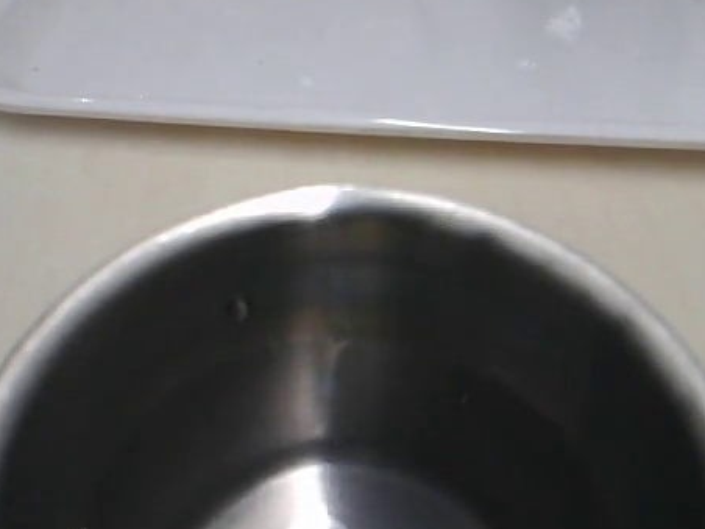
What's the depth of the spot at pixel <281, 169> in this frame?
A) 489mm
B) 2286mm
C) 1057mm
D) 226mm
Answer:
D
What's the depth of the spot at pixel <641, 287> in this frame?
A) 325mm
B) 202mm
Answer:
B
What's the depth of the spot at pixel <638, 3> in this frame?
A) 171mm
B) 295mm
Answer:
B
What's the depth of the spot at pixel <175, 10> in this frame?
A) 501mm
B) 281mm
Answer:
B
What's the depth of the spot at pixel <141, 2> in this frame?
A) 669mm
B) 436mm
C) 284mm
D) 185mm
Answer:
C
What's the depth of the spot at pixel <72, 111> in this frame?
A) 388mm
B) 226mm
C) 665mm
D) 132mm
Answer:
B
